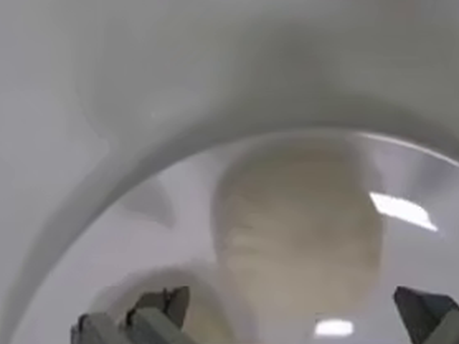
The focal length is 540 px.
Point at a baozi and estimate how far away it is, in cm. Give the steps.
Location: (296, 227)
Edges: (293, 143), (304, 318)
Apparent size = √((304 - 293)² + (318 - 143)²) = 175 px
Physical size ≈ 9.0 cm
Distance = focal length × physical size / apparent size = 540 × 9.0 / 175 = 27.8 cm
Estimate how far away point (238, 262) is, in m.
0.27
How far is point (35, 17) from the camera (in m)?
0.28
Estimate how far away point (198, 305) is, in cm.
26.7
